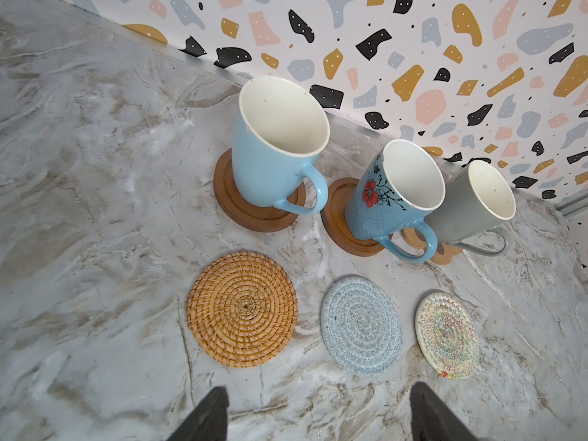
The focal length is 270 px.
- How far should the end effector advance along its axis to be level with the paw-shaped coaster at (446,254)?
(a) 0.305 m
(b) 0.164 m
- a
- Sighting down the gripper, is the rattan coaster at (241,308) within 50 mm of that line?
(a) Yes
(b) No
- b
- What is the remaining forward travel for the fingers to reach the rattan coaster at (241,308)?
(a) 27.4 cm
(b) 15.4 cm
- b
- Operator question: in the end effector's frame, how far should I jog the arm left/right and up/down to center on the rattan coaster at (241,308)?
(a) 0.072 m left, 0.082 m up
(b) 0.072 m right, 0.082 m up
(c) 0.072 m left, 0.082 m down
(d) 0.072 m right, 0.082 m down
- c
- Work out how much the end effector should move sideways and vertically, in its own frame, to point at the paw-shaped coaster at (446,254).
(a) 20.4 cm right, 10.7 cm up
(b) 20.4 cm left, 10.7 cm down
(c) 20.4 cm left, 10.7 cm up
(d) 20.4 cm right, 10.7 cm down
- d
